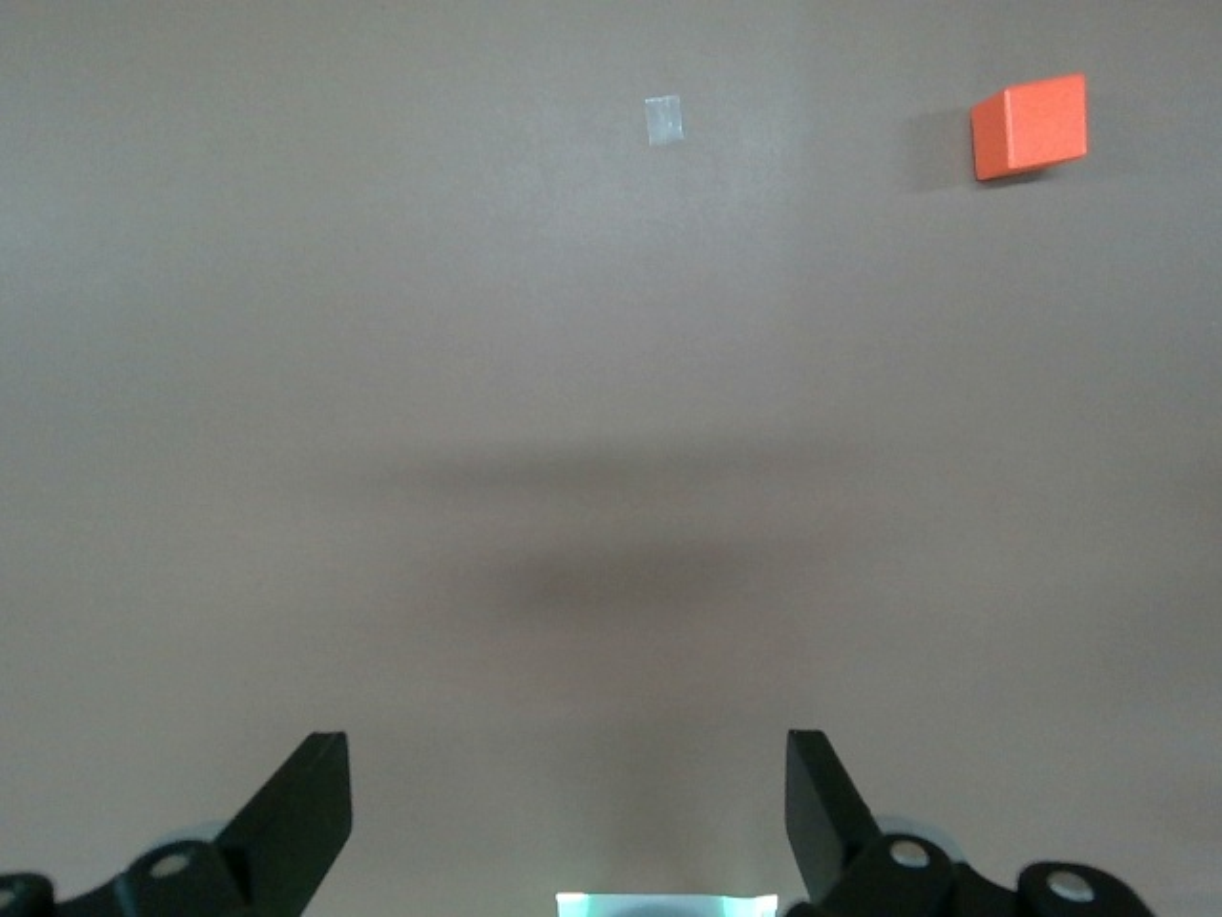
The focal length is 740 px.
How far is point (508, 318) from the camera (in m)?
0.543
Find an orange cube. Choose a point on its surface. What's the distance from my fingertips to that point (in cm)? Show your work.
Where the fingertips would meet: pixel (570, 746), depth ≈ 16.4 cm
Orange cube: pixel (1028, 128), depth ≈ 47.3 cm
Ahead = object depth - fingertip depth = 47.3 - 16.4 = 30.9 cm
Right of the fingertips ≈ 27.6 cm
Down from the fingertips ≈ -28.0 cm
Straight-line distance = sqrt(ahead^2 + right^2 + down^2) = sqrt(30.9^2 + 27.6^2 + (-28.0)^2) = 50.0 cm
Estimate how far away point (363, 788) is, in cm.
63.9
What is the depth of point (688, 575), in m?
0.588
